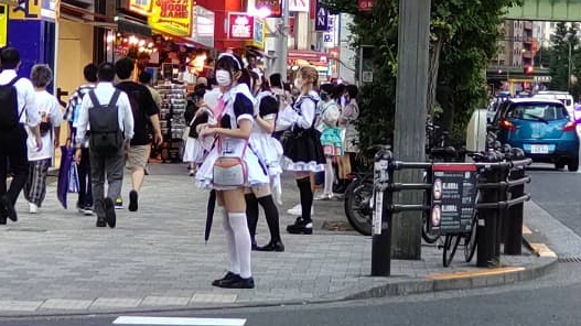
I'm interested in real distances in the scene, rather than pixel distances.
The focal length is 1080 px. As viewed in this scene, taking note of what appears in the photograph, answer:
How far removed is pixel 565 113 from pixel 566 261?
15611 millimetres

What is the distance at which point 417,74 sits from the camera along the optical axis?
9.82 metres

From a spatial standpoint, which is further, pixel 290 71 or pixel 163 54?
pixel 290 71

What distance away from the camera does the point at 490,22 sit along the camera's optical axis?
14826 millimetres

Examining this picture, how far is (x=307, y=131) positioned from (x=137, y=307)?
17.4ft

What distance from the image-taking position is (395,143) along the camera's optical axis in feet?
32.7

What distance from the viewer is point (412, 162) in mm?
9793

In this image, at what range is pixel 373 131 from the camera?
590 inches

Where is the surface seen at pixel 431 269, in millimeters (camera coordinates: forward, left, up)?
(9720, -1269, -957)

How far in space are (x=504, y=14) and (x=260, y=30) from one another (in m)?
23.8

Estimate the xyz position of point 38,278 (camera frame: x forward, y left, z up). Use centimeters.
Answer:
(875, 206, -94)

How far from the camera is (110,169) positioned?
12116mm

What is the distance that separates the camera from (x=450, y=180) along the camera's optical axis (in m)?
9.62

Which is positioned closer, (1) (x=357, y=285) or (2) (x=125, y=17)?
(1) (x=357, y=285)

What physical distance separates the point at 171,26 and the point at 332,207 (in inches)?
446

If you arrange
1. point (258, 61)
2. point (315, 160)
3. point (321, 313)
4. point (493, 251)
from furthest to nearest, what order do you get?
point (258, 61) > point (315, 160) > point (493, 251) > point (321, 313)

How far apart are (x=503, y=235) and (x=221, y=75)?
4.08m

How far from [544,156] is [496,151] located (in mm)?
15156

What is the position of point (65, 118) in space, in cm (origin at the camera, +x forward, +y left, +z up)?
(1379, 290, 57)

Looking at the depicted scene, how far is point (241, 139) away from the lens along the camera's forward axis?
326 inches

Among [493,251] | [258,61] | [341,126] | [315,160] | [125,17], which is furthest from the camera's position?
[258,61]

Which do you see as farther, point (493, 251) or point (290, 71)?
point (290, 71)

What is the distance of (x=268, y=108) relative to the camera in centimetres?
952
